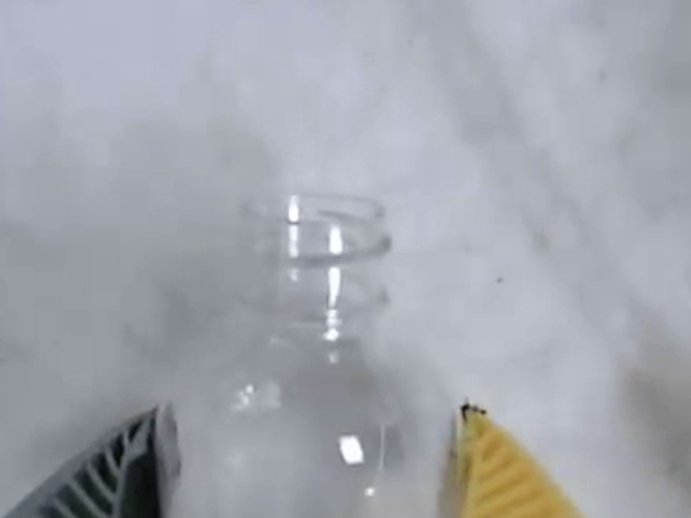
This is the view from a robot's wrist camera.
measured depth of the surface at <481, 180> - 0.126 m
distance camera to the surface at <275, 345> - 0.131 m
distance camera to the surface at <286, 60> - 0.120 m
